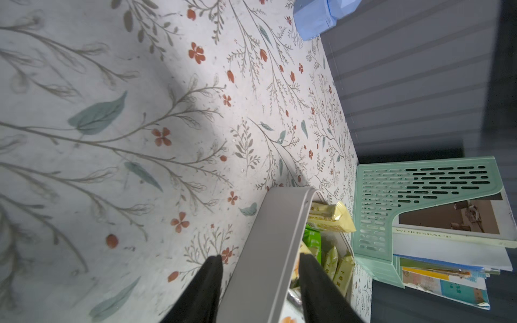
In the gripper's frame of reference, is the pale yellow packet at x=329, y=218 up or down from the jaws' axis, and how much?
down by 0.057 m
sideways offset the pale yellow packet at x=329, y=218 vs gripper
right by 0.081 m
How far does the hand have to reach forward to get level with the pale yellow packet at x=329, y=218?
approximately 0.093 m
